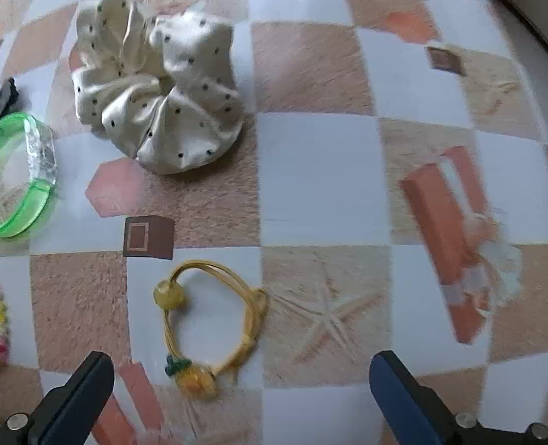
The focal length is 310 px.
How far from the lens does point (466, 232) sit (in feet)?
0.473

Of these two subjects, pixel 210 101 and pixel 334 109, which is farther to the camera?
pixel 334 109

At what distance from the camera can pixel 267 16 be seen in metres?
0.160

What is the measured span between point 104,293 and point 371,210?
135 mm

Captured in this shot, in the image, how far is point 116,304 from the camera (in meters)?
0.133

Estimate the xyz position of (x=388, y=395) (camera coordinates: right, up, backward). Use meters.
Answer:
(0.041, -0.057, -0.090)

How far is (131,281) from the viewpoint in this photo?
0.136m

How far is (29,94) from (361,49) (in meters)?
0.212

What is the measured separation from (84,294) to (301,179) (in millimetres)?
122

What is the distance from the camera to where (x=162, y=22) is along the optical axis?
0.115m

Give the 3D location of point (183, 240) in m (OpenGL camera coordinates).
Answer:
(-0.042, -0.008, -0.140)

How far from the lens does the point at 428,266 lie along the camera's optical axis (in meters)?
0.142

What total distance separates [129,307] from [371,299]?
116mm

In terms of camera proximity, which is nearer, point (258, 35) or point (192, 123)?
point (192, 123)

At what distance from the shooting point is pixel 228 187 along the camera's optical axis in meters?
0.144

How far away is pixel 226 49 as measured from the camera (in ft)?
0.412

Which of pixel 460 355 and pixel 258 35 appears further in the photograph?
pixel 258 35

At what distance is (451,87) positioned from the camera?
157 mm

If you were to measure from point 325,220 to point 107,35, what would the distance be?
5.40 inches

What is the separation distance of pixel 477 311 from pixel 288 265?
0.352 ft

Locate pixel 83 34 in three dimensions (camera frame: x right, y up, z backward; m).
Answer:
(-0.087, 0.097, -0.111)
